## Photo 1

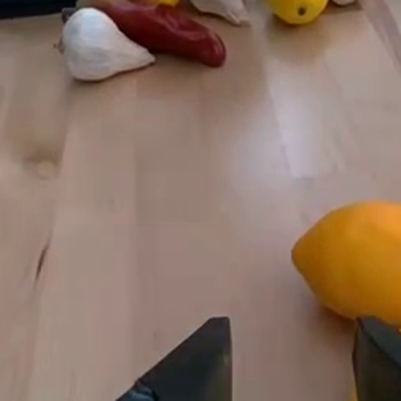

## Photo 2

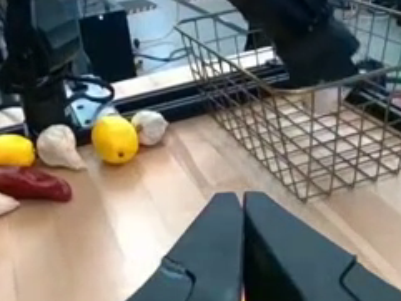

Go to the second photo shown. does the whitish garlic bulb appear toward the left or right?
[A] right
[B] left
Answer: [B]
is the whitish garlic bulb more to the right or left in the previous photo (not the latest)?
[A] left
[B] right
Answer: [A]
